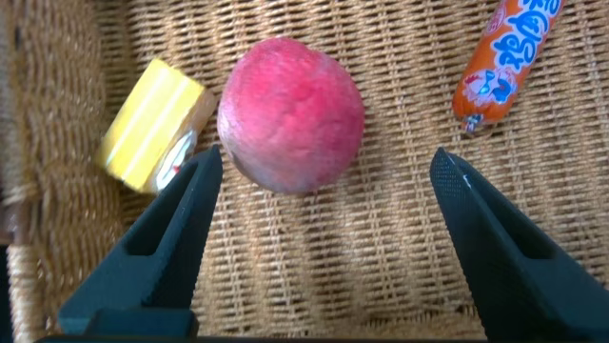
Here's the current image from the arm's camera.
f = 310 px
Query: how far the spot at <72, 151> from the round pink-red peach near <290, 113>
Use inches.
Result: 4.5
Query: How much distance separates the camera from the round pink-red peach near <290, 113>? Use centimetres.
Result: 12.1
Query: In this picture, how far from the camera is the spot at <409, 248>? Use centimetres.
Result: 17.7
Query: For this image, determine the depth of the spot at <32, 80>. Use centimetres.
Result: 13.8
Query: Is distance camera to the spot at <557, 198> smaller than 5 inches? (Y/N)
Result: N
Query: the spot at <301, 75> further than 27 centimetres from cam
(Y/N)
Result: N
